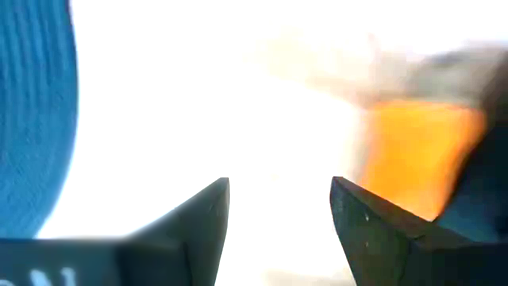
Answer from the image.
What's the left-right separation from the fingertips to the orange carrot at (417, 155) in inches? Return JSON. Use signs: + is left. {"left_in": -2.6}
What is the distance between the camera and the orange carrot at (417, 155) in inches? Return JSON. {"estimate_in": 4.9}
